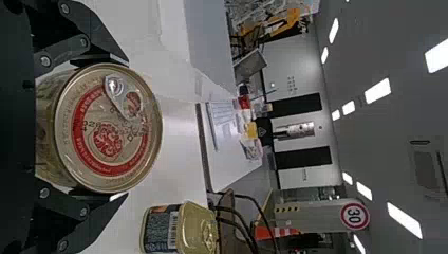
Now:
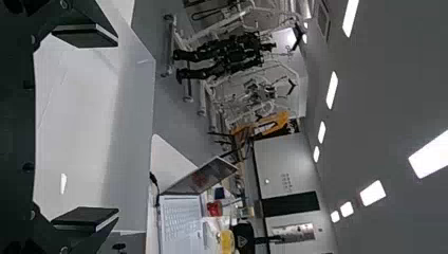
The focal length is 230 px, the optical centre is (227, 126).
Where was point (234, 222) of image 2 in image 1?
[254, 117]
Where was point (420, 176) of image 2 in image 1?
[431, 70]
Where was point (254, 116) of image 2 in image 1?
[264, 14]
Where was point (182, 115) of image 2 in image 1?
hidden
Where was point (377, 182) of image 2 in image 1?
[385, 80]
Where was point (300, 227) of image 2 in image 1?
[302, 125]
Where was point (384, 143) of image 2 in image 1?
[401, 39]
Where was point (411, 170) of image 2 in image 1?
[424, 64]
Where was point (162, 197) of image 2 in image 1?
hidden
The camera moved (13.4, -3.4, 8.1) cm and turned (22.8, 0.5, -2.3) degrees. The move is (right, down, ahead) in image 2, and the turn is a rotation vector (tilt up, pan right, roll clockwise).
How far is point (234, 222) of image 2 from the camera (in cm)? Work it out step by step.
Match in image 1: (254, 117)
Lens distortion: small
Without the rotation = (254, 117) rotated by (-22.8, -0.5, 2.3) degrees = (252, 213)
Disparity in x = 252 − 234 = 18 px
Pixels from centre = 252 − 227 = 25 px
Depth = (focal length × move right − pixels from centre × move ahead) / disparity = (230 × 13.4 − 25 × 8.1) / 18 = (3082 − 202.5) / 18 = 2879.5 / 18 = 160.0 cm
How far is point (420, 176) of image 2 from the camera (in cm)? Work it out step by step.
Match in image 1: (431, 70)
Lens distortion: small
Without the rotation = (431, 70) rotated by (-22.8, -0.5, 2.3) degrees = (426, 171)
Disparity in x = 426 − 420 = 6 px, too small to triangulate
Depth by eye ≈ 263.0 cm
